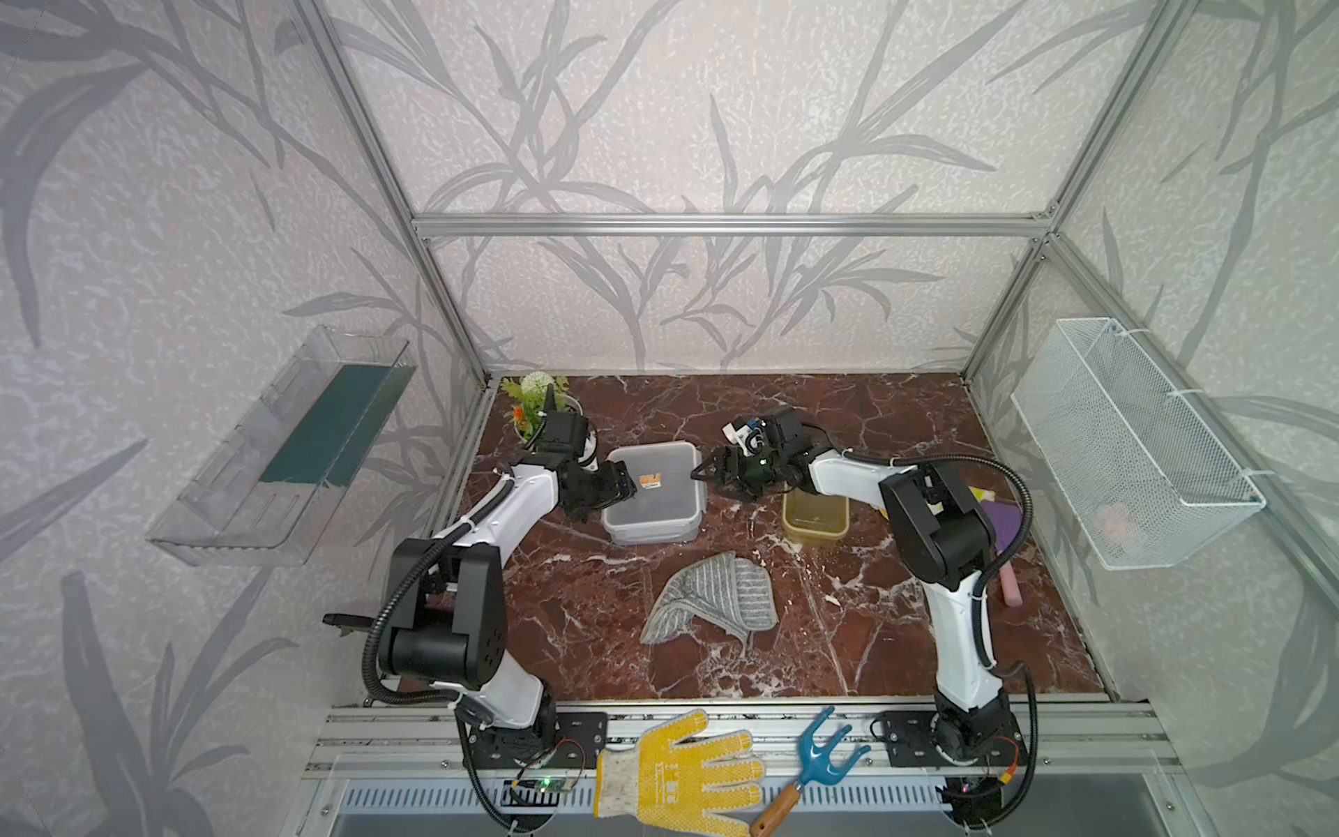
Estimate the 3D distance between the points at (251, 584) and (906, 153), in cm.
116.5
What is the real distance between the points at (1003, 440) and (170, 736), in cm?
142.1
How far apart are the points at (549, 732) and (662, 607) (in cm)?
25.2
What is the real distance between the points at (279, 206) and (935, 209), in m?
1.052
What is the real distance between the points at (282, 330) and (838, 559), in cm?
93.2
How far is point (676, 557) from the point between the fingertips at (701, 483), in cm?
14.3
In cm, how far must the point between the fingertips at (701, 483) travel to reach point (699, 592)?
20.5
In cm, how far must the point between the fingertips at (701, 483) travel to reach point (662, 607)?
23.0
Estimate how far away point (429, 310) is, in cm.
106.2
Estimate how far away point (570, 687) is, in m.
0.803
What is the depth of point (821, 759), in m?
0.732
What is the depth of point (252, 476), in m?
0.650
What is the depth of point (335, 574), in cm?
79.5
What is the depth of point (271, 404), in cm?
67.4
